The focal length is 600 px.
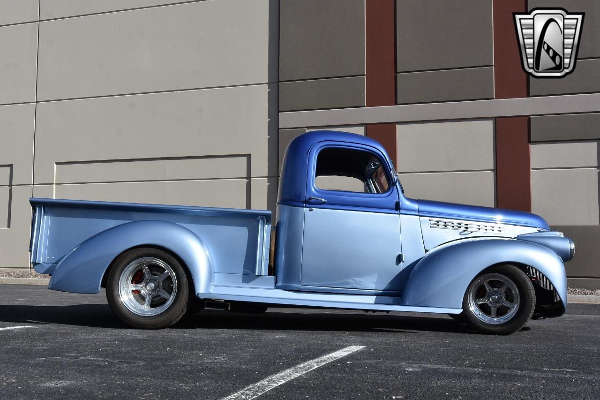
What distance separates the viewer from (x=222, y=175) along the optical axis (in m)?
15.5

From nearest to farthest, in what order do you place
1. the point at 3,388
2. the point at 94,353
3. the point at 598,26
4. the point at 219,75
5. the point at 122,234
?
the point at 3,388
the point at 94,353
the point at 122,234
the point at 598,26
the point at 219,75

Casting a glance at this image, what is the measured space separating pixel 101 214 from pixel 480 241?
12.3 ft

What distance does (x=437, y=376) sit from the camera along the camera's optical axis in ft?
12.5

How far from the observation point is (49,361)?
412cm

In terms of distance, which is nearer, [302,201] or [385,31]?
[302,201]

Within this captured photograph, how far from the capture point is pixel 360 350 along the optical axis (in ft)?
15.6

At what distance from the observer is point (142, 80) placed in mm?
16375

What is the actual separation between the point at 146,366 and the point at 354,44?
12.0m

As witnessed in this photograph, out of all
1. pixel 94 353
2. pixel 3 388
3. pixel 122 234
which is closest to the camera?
pixel 3 388

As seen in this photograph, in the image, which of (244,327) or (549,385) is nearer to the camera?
(549,385)

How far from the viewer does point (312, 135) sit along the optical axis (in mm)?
6426

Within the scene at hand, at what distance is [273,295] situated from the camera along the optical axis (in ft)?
19.1

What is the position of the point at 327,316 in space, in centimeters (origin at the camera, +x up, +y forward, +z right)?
(-149, 771, 36)

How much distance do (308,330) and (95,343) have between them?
210 cm

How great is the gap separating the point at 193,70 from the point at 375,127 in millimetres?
5191

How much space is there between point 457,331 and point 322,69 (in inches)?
392

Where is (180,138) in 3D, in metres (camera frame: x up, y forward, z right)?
(1.62, 15.88, -3.15)

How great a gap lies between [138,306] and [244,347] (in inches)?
59.7

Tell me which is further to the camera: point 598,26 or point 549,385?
point 598,26

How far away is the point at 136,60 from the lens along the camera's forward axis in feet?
54.0

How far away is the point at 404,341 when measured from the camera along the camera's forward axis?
5.30 metres

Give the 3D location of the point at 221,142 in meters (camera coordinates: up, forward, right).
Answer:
(1.48, 15.55, -2.03)
